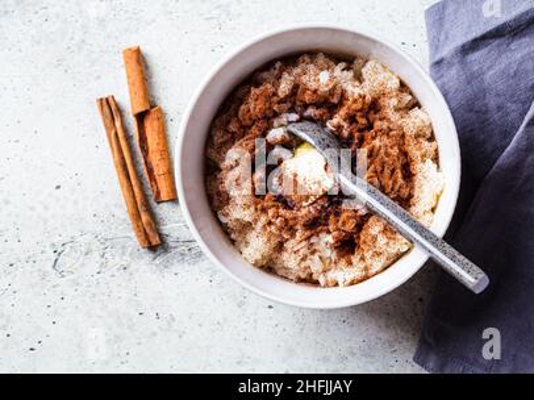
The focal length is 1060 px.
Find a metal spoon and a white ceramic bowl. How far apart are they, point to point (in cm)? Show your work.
Metal spoon: pixel (392, 208), depth ≈ 55.0 cm
White ceramic bowl: pixel (222, 90), depth ≈ 58.1 cm
Gap across the image ≈ 11.0 cm
Depth gap = 58.1 − 55.0 = 3.1 cm
Distance = √(gap across the image² + depth gap²) = √(11.0² + 3.1²) = 11.4 cm
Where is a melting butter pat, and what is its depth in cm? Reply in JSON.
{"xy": [307, 174], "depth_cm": 58.0}
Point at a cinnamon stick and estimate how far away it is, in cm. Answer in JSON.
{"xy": [149, 129], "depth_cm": 64.0}
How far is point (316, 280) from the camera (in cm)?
59.0
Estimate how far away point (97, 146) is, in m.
0.651
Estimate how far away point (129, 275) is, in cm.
64.9
